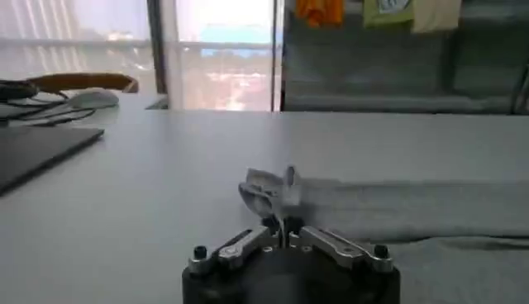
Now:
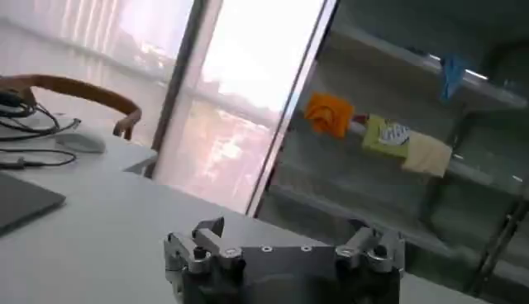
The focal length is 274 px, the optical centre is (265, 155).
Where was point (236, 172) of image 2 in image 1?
[248, 108]
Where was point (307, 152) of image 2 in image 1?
[311, 60]
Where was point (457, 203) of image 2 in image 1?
[479, 55]
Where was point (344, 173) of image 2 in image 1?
[353, 69]
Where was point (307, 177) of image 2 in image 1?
[318, 85]
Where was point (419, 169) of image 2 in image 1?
[430, 28]
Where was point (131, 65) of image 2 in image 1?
[107, 39]
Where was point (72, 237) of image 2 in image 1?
[123, 151]
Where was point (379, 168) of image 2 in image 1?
[388, 51]
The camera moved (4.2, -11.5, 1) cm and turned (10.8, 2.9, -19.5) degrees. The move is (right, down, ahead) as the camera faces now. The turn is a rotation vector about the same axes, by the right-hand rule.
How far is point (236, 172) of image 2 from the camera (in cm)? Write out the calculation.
Match in image 1: (248, 108)
Lens distortion: small
Without the rotation = (248, 108) rotated by (-10.8, -2.9, 19.5) degrees = (242, 154)
Shift in y = 154 - 172 = -18 px
Pixels from centre = 154 - 155 = -1 px
Depth = (focal length * move down - pixels from centre * move ahead) / shift = (274 * (-11.5) - (-1) * 1) / (-18) = (-3151 - (-1)) / (-18) = -3150 / (-18) = 175.0 cm
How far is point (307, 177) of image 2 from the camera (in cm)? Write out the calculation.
Match in image 1: (318, 85)
Lens distortion: small
Without the rotation = (318, 85) rotated by (-10.8, -2.9, 19.5) degrees = (314, 156)
Shift in y = 156 - 177 = -21 px
Pixels from centre = 156 - 155 = 1 px
Depth = (focal length * move down - pixels from centre * move ahead) / shift = (274 * (-11.5) - 1 * 1) / (-21) = (-3151 - 1) / (-21) = -3152 / (-21) = 150.1 cm
